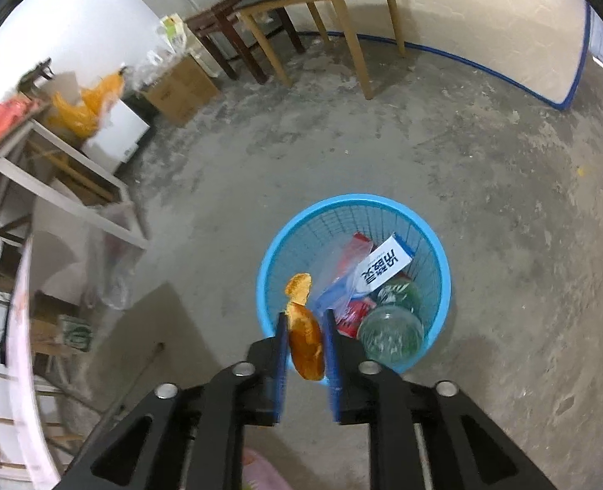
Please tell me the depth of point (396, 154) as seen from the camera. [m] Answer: Around 0.59 meters.
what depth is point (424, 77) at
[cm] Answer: It's about 66 centimeters away.
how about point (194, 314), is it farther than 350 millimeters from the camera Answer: Yes
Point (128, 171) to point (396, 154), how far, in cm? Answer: About 137 centimeters, straight-line.
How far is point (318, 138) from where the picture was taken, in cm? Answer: 70 centimeters from the camera.
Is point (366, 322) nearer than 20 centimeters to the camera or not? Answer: No
